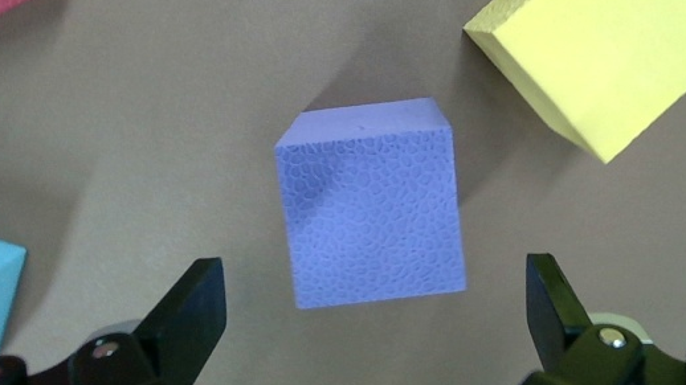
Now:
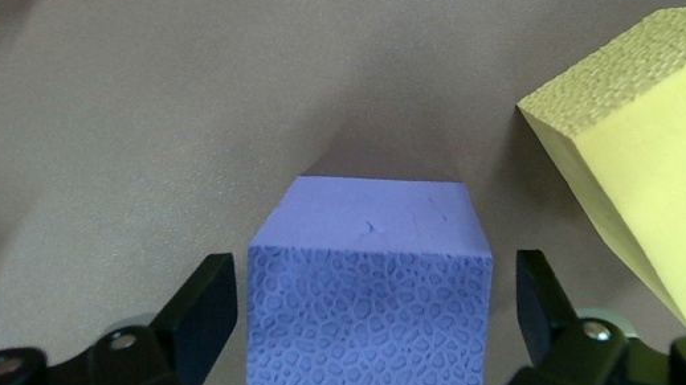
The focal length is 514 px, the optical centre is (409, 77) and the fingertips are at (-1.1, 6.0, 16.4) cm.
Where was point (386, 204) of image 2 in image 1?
[372, 115]
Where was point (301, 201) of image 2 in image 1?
[306, 124]
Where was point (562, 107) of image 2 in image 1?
[490, 18]
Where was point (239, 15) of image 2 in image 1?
out of view
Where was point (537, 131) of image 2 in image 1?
[480, 45]
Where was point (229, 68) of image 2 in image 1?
[232, 35]
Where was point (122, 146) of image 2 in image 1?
[157, 111]
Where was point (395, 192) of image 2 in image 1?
[378, 109]
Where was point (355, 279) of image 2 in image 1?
[355, 158]
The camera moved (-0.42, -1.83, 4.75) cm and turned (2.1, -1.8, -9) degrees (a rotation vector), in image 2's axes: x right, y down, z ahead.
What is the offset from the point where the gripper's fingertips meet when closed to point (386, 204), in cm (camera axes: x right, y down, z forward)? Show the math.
In image 1: (372, 115)
Lens distortion: small
With the camera's turn undone = (372, 115) rotated by (-2.1, 1.8, 9) degrees = (381, 129)
Shift in y = 129 - 204 = -75 px
Pixels from centre = 129 - 77 = 52 px
Depth = (focal length × move down - pixels from centre × move ahead) / shift = (514 × (-1.83) - 52 × 4.75) / (-75) = (-940.62 - 247) / (-75) = -1187.62 / (-75) = 15.8 cm
Right of the camera = (x - centre x) × depth / focal length = (386 - 409) × 15.8 / 514 = -0.7 cm
Down from the camera = (y - centre y) × depth / focal length = (204 - 77) × 15.8 / 514 = 3.9 cm
From the fingertips = (right, down, depth) - fingertips = (-0.7, 3.9, 15.8) - (-1.1, 6.0, 16.4) = (0.4, -2.1, -0.6) cm
Would closing now pinch that exact spot? no
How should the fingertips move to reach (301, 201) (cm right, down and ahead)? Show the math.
In image 1: (306, 124)
Lens distortion: small
With the camera's turn undone = (306, 124) rotated by (-2.1, 1.8, 9) degrees = (315, 127)
Shift in y = 127 - 201 = -74 px
Pixels from centre = 127 - 77 = 50 px
Depth = (focal length × move down - pixels from centre × move ahead) / shift = (514 × (-1.83) - 50 × 4.75) / (-74) = (-940.62 - 237.5) / (-74) = -1178.12 / (-74) = 15.9 cm
Right of the camera = (x - centre x) × depth / focal length = (301 - 409) × 15.9 / 514 = -3.3 cm
Down from the camera = (y - centre y) × depth / focal length = (201 - 77) × 15.9 / 514 = 3.8 cm
From the fingertips = (right, down, depth) - fingertips = (-3.3, 3.8, 15.9) - (-1.1, 6.0, 16.4) = (-2.2, -2.2, -0.5) cm
Would closing now pinch that exact spot? no
